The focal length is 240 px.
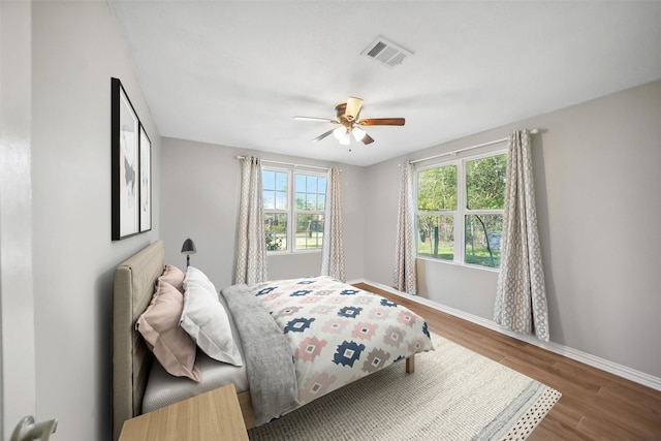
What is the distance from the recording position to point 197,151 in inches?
135

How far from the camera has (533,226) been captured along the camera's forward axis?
98.3 inches

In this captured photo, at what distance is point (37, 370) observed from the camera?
0.63 m

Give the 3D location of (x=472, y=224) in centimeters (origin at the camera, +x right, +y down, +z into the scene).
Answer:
(190, 6, 326)

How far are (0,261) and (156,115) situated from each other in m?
2.85

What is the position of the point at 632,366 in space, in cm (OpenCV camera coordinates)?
(254, 122, 204)

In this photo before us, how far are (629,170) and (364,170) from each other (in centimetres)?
347

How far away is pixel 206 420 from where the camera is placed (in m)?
0.98

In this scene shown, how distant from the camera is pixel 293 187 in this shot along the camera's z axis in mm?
4223

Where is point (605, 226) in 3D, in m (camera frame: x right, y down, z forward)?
(2.46, 0.06, 2.17)

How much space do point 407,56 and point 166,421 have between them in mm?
2356

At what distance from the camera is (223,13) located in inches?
52.4

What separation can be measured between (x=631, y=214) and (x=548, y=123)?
109 cm

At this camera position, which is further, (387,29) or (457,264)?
(457,264)

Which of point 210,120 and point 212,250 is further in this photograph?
point 212,250

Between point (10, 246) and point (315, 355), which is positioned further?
point (315, 355)

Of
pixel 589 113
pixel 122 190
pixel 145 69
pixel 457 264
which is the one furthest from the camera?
pixel 457 264

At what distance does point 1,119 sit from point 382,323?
6.63 ft

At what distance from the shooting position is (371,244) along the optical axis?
4.79m

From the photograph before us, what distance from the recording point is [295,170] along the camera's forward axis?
13.9 feet

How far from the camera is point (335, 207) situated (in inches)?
174

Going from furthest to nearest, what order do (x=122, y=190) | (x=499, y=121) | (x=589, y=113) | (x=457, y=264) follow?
1. (x=457, y=264)
2. (x=499, y=121)
3. (x=589, y=113)
4. (x=122, y=190)

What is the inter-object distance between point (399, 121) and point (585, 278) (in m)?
2.28
